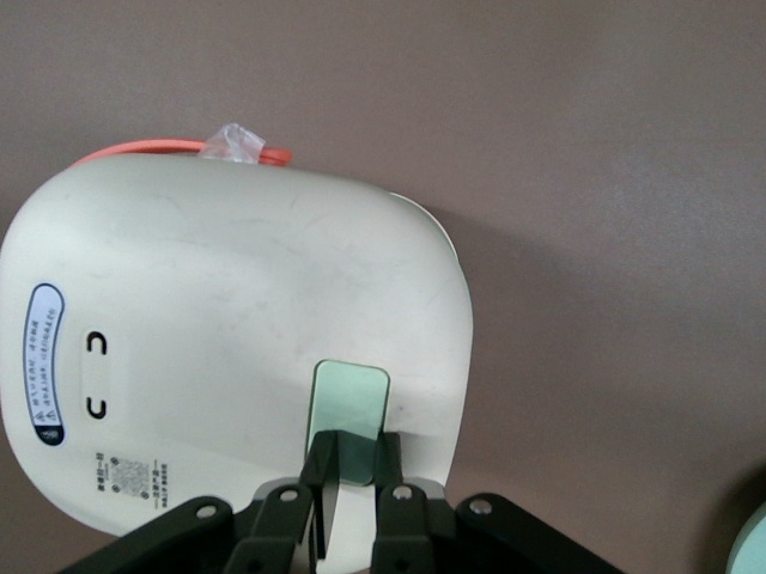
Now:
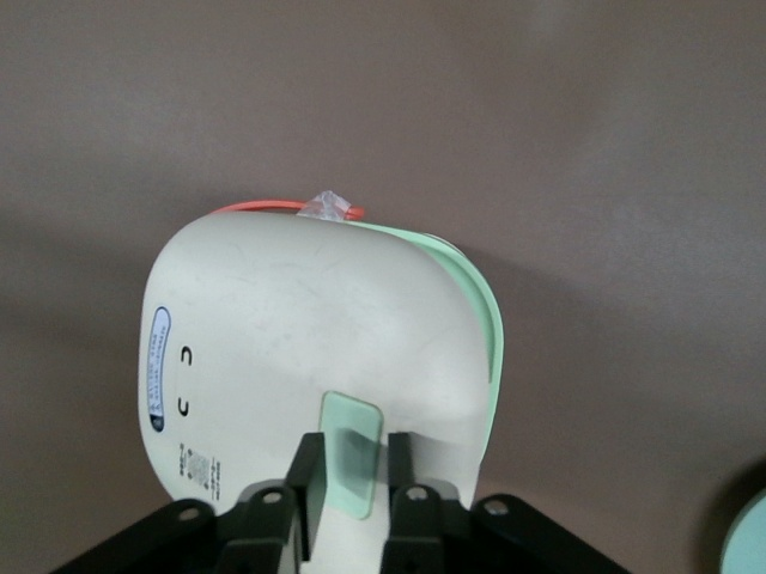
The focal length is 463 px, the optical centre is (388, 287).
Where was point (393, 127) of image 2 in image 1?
[344, 59]
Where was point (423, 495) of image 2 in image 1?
on the gripper
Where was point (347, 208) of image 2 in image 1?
[262, 148]
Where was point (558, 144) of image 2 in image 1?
[546, 78]
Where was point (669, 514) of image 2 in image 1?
[669, 518]
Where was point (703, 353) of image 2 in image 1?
[715, 333]
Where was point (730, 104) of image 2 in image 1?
[765, 22]
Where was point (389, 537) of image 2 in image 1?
on the gripper
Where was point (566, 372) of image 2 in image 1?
[553, 356]
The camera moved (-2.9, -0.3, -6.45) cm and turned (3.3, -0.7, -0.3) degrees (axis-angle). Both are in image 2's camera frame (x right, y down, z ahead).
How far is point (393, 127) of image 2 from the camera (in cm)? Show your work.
Match in image 1: (344, 59)
Lens distortion: small
Without the rotation = (344, 59) rotated by (-3.3, 0.7, 0.3) degrees = (352, 91)
Parallax in x = 352 - 393 = -41 px
Pixels from centre = 352 - 388 = -36 px
Depth = (focal length * move right - pixels from centre * move ahead) / parallax = (463 * (-2.9) - (-36) * (-6.45)) / (-41) = (-1342.7 - 232.2) / (-41) = -1574.9 / (-41) = 38.4 cm
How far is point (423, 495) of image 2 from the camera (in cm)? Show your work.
Match in image 1: it moves with the camera, so can't triangulate
Depth by eye: about 10.6 cm
